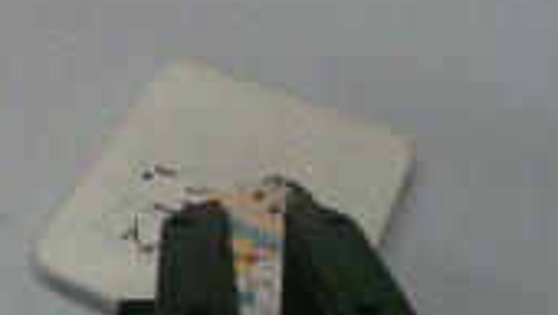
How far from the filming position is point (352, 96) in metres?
0.167

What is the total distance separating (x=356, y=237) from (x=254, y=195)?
54mm

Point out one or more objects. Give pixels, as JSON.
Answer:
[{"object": "small white card", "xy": [231, 205]}]

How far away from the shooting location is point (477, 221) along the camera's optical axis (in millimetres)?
149

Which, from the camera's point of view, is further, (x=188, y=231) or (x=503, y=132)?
(x=503, y=132)

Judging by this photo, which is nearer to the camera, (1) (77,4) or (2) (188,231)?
(2) (188,231)

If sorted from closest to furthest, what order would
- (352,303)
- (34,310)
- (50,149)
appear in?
(352,303), (34,310), (50,149)

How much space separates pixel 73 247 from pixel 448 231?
0.075 meters

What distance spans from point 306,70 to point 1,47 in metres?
0.074

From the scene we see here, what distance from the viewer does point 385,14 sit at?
0.604 feet

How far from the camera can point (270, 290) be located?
0.382ft

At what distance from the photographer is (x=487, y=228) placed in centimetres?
14.9

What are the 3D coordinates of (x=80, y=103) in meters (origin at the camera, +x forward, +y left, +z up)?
(0.161, 0.046, 0.012)

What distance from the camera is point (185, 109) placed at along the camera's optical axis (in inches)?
6.22

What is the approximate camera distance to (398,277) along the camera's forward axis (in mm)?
140

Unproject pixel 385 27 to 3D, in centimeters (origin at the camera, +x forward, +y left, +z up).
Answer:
(18.1, -2.5, 3.1)

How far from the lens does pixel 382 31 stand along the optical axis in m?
0.180

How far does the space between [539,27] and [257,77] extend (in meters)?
0.071
